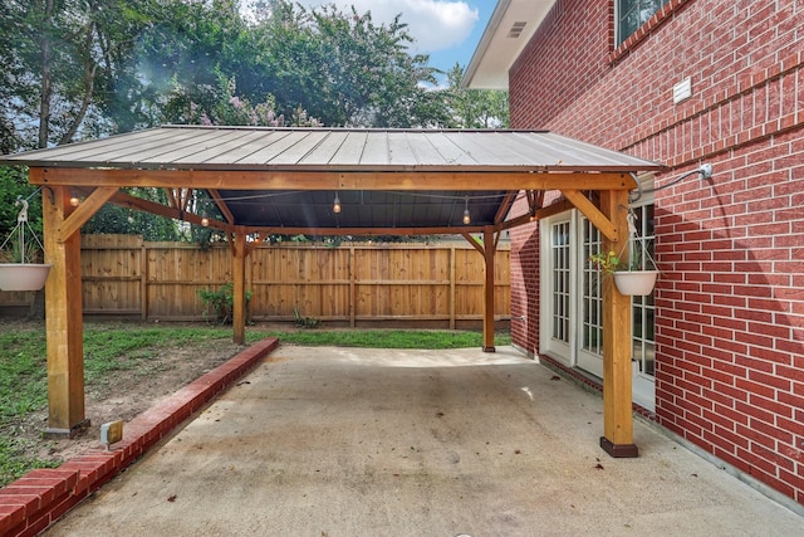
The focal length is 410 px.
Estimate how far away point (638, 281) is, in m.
3.06
